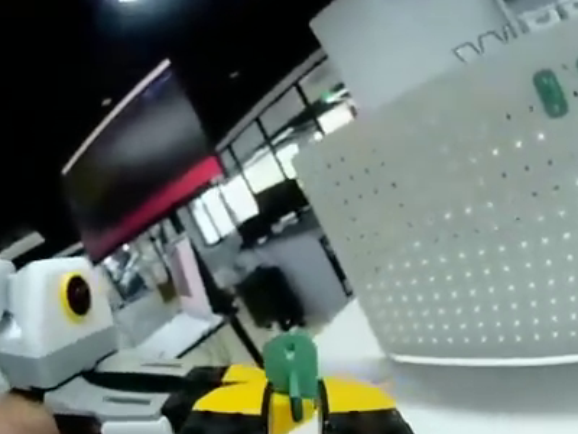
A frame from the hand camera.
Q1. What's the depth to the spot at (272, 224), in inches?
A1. around 118.6 inches

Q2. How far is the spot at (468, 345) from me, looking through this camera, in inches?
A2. around 13.4 inches

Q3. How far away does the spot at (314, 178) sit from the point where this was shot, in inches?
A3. around 16.8 inches

